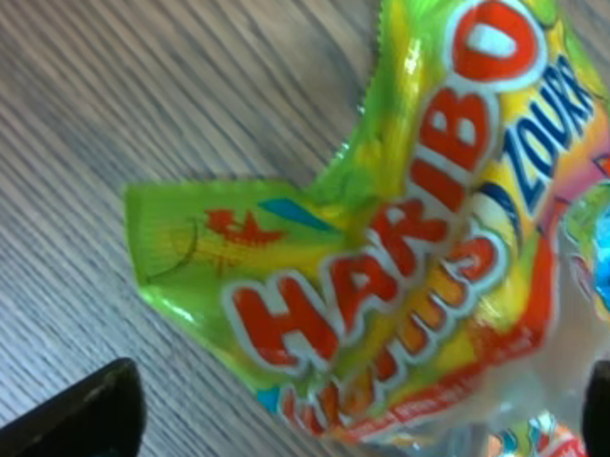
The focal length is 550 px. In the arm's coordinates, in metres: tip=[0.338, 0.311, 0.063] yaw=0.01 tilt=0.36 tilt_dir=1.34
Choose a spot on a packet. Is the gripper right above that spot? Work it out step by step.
Packet: pixel (412, 294)
Where the gripper would land: (350, 345)
Offset right in the picture ≈ 0.013 m
Offset up in the picture ≈ 0.012 m
Picture right, in the arm's axes = (cos(yaw), sin(yaw)) = (cos(0.01), sin(0.01)) = (1.000, 0.010)
Picture up, in the arm's axes = (-sin(yaw), cos(yaw)) = (-0.010, 1.000)
Move = offset right · picture right + offset up · picture up = 0.013 · (1.000, 0.010) + 0.012 · (-0.010, 1.000) = (0.013, 0.012) m
Goal = tip + move = (0.338, 0.311) + (0.013, 0.012) = (0.351, 0.323) m
Length of the move = √(0.013² + 0.012²) = 0.018 m
Lined up (within 0.02 m)? 0.018 < 0.02, so yes
